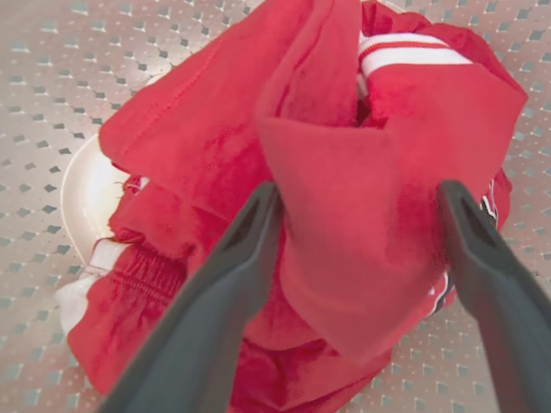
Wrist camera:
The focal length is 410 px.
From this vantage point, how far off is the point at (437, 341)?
about 195 mm
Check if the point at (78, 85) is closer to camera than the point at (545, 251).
no
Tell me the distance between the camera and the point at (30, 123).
about 224 mm
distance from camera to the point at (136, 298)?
about 194 mm
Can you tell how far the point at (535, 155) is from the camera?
about 207 mm
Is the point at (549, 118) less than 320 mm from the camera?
yes
